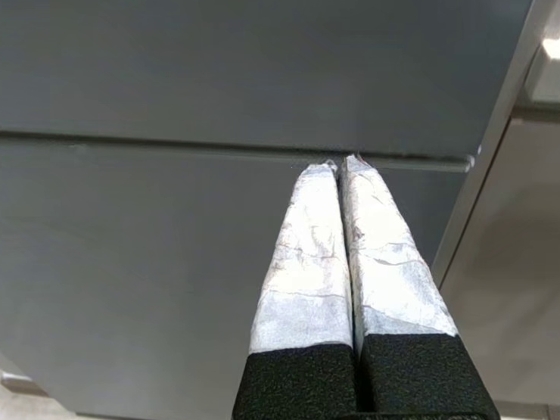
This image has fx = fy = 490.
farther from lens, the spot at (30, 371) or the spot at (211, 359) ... The spot at (30, 371)
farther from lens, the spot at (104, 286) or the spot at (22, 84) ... The spot at (104, 286)
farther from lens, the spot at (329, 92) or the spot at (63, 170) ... The spot at (63, 170)
